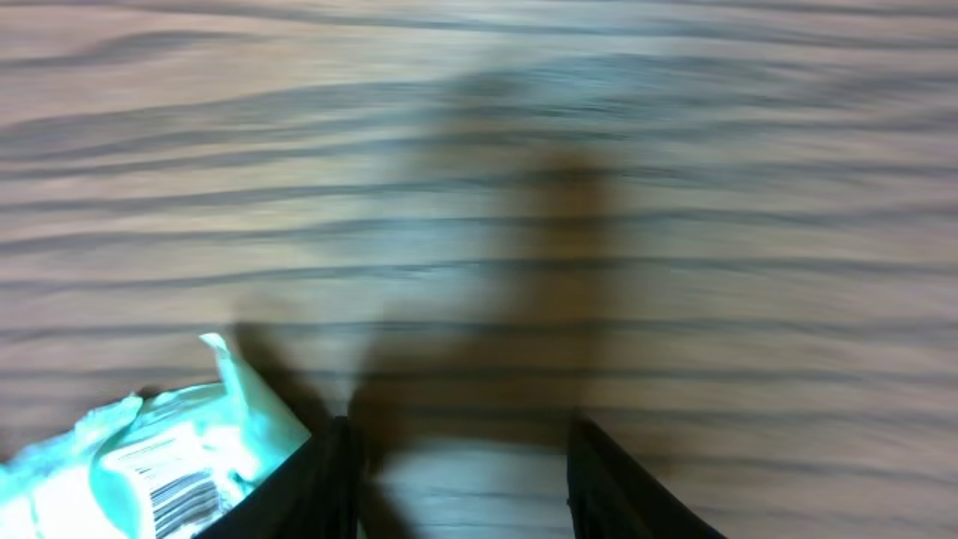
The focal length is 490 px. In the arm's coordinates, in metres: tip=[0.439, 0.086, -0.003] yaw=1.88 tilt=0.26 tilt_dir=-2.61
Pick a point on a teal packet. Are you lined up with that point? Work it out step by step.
Teal packet: pixel (165, 457)
Going straight down, the gripper lands at: (474, 435)
Gap right in the picture ≈ -0.061 m
Gap up in the picture ≈ -0.003 m
Picture right, in the arm's axes = (cos(yaw), sin(yaw)) = (cos(1.88), sin(1.88)) = (-0.304, 0.953)
Picture up, in the arm's axes = (-sin(yaw), cos(yaw)) = (-0.953, -0.304)
Move = gap right · picture right + gap up · picture up = -0.061 · (-0.304, 0.953) + (-0.003) · (-0.953, -0.304) = (0.021, -0.057) m
New position = tip + move = (0.439, 0.086) + (0.021, -0.057) = (0.460, 0.029) m
Length of the move = √(0.021² + (-0.057)²) = 0.061 m
Lined up (within 0.02 m)? 0.061 ≥ 0.02, so no
